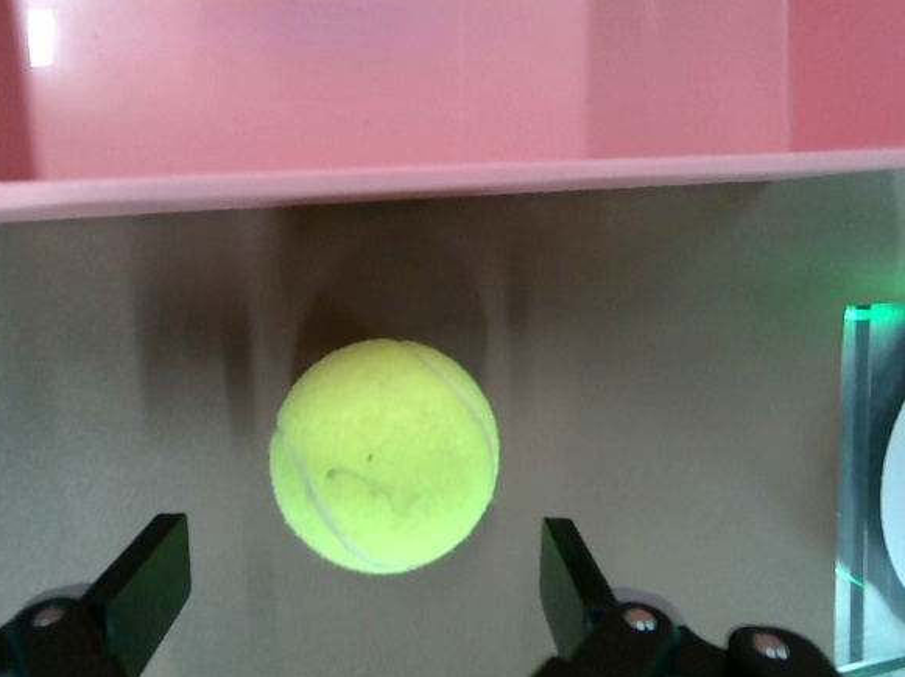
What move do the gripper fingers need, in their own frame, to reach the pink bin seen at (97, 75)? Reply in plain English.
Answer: That's 8.2cm to the left, 12.8cm up and 3.1cm forward.
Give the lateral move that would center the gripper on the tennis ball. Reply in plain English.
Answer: Roughly 0.4cm to the right for the tennis ball.
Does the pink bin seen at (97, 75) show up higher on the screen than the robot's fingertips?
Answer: Yes.
